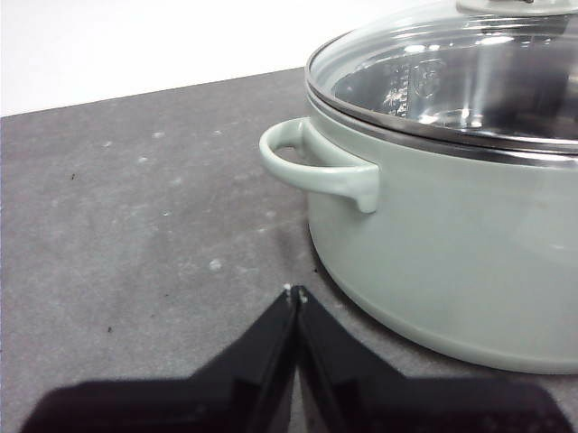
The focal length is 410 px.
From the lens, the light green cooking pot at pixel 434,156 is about 16.2cm away.
